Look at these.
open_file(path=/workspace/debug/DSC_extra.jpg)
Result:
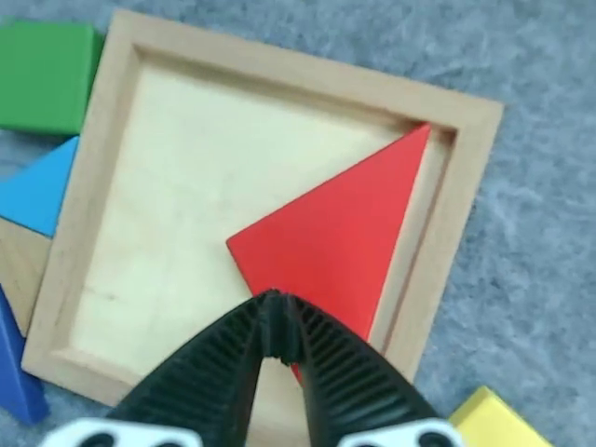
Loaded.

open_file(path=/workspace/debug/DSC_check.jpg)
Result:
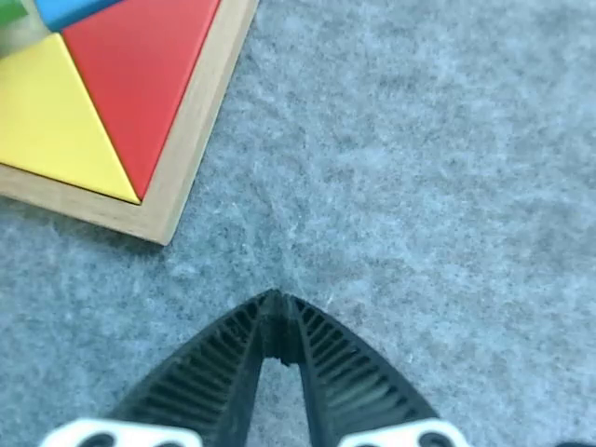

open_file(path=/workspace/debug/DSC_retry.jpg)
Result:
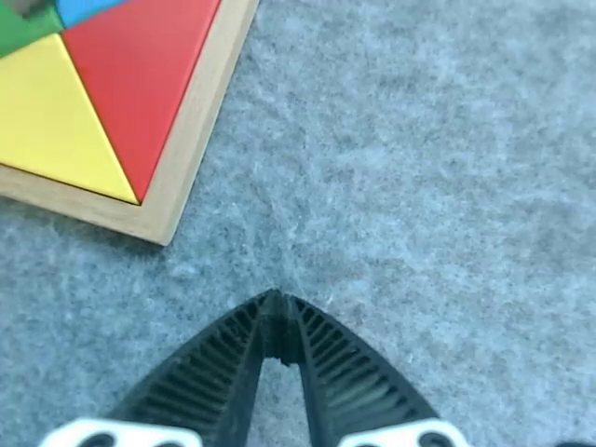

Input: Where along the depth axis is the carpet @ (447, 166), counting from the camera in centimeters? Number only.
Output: 14.2
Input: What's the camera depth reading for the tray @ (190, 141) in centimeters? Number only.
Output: 13.6
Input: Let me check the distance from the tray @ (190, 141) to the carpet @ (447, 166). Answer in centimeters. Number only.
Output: 8.6
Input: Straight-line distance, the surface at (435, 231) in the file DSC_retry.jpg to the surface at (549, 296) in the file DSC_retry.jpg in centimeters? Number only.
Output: 4.1
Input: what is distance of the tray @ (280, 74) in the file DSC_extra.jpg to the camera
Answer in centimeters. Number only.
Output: 12.2
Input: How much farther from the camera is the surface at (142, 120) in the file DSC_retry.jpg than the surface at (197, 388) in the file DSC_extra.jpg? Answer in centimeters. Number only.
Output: 5.2
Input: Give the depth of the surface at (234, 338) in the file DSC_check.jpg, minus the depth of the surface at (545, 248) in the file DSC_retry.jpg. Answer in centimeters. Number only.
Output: -3.4
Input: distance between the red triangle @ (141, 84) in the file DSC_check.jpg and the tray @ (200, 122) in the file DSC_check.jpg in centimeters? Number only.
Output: 2.4
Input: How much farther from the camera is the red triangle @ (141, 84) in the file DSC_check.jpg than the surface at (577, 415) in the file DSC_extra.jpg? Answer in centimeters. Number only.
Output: 2.1
